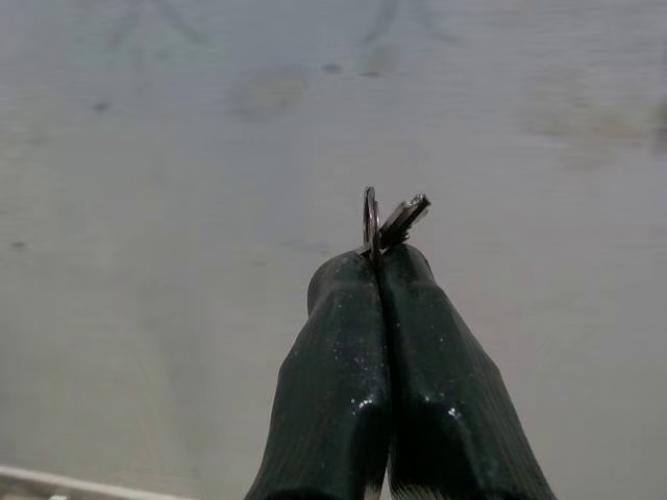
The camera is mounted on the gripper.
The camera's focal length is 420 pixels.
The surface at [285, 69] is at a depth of 37.3 centimetres.
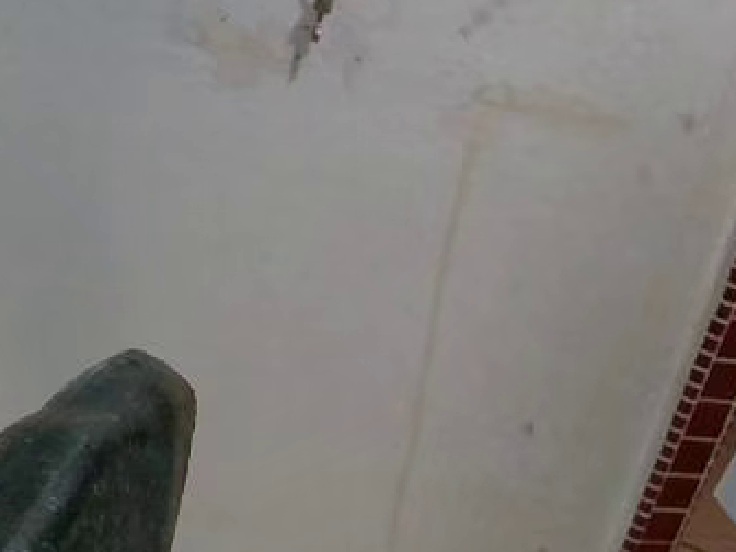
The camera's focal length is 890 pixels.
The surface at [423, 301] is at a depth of 91.1 centimetres.
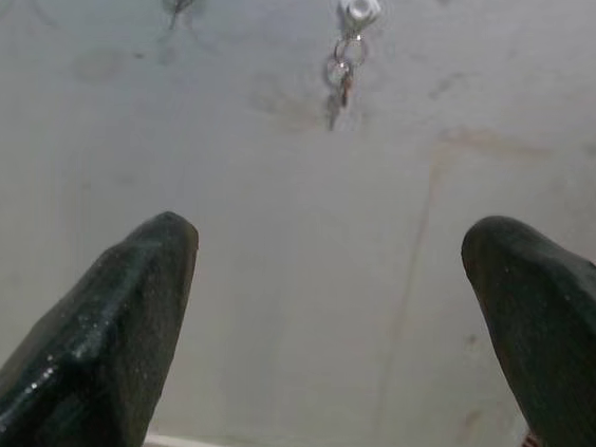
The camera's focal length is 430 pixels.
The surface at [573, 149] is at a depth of 60.6 centimetres.
